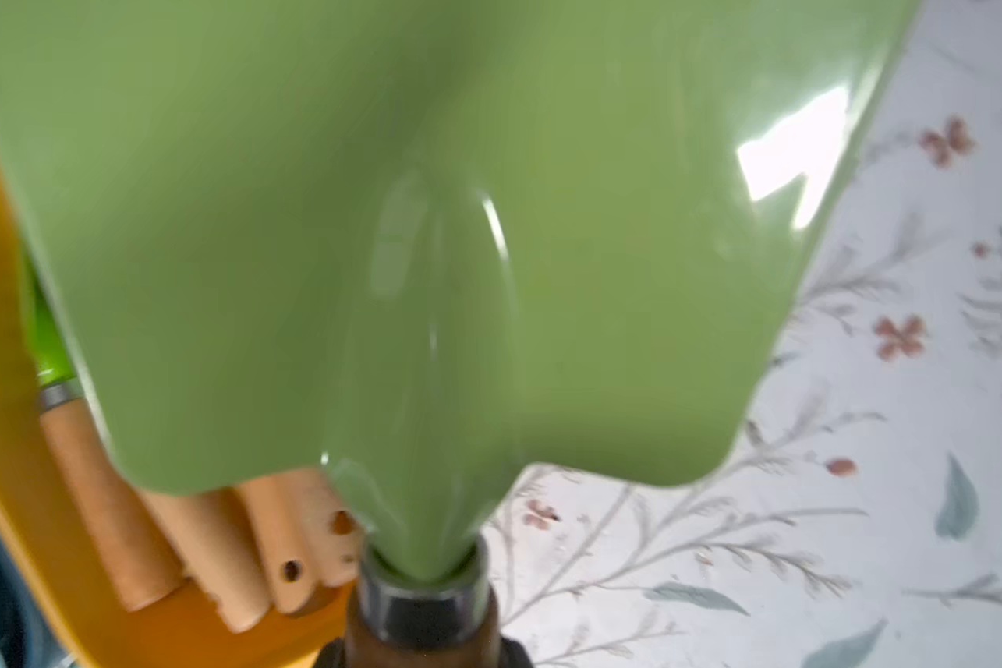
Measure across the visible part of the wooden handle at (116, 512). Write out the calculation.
Real size ≈ 7.7 cm
Opposite edges: (65, 403), (158, 600)
Size in pixels = √((158 - 65)² + (600 - 403)²) = 218 px
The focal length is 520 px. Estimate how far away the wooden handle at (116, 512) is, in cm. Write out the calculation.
Depth = focal length × real size / size in pixels = 520 × 7.7 / 218 = 18.4 cm
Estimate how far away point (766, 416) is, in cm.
18.0
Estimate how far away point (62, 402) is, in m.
0.198
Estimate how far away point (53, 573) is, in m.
0.189
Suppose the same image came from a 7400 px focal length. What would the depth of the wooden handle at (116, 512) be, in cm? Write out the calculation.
Depth = focal length × real size / size in pixels = 7400 × 7.7 / 218 = 261.4 cm
